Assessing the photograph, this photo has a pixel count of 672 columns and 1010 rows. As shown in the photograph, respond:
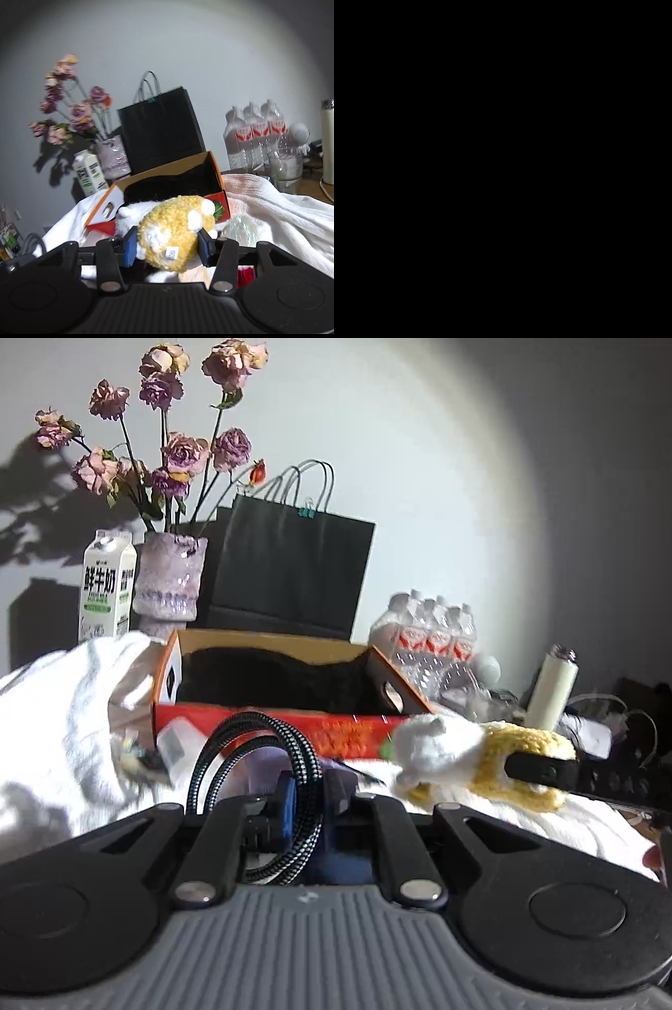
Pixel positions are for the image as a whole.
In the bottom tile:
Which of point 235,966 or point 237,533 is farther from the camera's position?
point 237,533

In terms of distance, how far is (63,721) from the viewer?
344mm

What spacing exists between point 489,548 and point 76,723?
845 millimetres

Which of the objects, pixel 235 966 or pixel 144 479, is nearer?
pixel 235 966

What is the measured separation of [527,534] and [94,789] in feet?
3.140

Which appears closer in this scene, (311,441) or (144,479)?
(144,479)

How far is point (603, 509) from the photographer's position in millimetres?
813

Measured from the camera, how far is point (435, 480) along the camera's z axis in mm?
728

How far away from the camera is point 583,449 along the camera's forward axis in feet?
2.458

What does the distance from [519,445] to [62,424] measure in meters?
0.937

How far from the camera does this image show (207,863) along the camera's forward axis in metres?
0.063

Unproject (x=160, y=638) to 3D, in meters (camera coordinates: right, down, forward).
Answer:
(-0.286, -0.059, 0.585)

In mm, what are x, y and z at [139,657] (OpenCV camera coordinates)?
(-283, -26, 509)

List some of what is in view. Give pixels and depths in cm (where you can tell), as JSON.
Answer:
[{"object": "black bag", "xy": [288, 565], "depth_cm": 64.1}, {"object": "looped cable", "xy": [257, 746]}, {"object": "milk carton", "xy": [106, 586], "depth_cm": 52.4}, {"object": "plush", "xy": [478, 757]}, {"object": "box", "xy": [273, 714]}]

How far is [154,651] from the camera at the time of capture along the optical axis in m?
0.540

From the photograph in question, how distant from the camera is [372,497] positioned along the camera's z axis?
720mm

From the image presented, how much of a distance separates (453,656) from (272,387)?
2.231 ft

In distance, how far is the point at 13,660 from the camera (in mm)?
673
